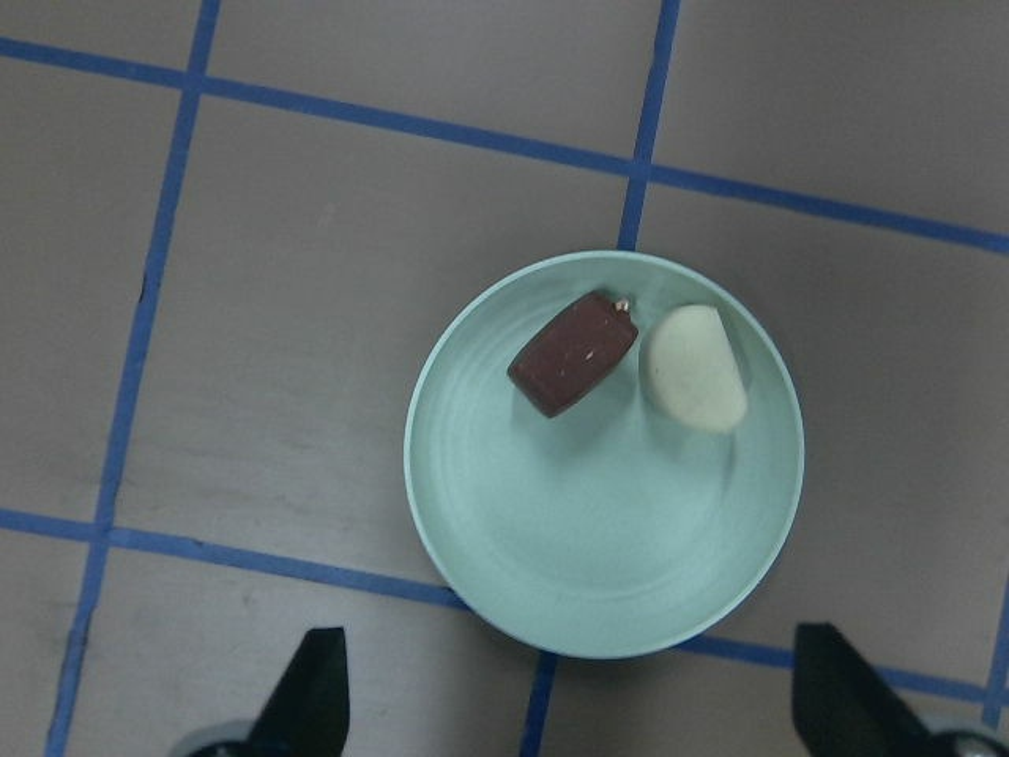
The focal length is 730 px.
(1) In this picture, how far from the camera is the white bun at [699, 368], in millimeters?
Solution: 350 mm
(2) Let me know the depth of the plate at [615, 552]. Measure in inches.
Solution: 15.2 in
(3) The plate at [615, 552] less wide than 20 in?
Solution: Yes
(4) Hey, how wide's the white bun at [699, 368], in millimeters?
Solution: 43 mm
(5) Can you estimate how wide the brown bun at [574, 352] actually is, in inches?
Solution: 1.5 in
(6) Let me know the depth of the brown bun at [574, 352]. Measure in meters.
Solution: 0.345 m
